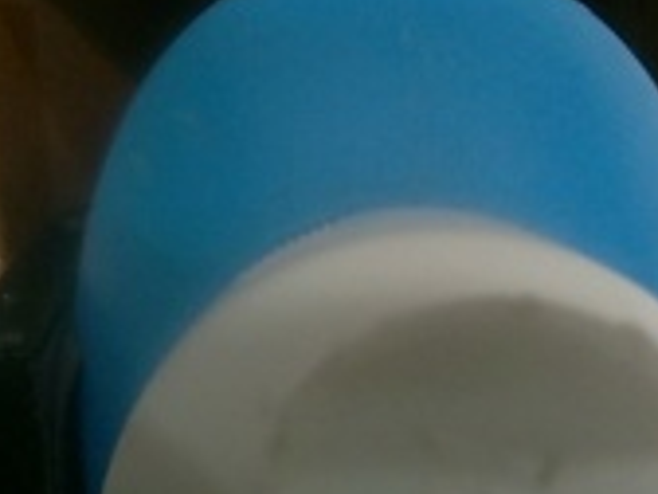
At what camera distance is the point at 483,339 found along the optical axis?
5.7 centimetres

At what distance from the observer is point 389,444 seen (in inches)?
2.23

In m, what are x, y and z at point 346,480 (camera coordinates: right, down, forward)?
(0.001, 0.015, 0.056)

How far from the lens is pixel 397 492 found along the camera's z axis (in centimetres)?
5.6

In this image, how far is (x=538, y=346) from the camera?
0.06 m

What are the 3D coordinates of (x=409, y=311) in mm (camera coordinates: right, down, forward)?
(5, 4, 57)

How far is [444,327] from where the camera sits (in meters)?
0.06

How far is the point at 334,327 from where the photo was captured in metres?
0.06

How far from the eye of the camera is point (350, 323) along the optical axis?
0.188 feet

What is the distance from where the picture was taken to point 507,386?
0.06 meters

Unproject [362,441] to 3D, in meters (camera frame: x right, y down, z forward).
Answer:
(0.002, 0.013, 0.056)

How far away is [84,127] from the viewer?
0.14 metres
